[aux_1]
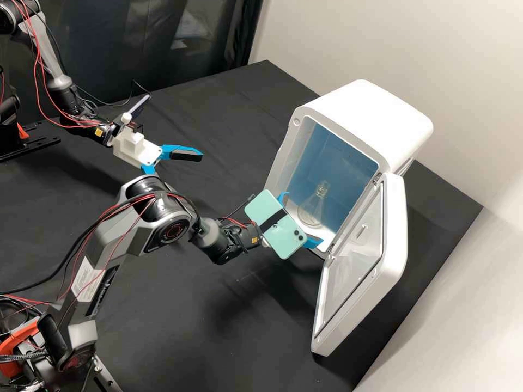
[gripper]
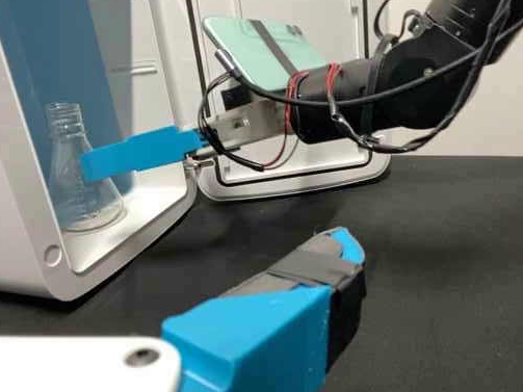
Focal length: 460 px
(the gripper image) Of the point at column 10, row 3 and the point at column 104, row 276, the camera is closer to the point at column 104, row 276.
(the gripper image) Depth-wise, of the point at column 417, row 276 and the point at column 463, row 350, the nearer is the point at column 463, row 350.
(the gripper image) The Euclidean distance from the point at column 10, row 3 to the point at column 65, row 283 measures 0.38 meters.
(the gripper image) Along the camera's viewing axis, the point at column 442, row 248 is 0.45 meters out.
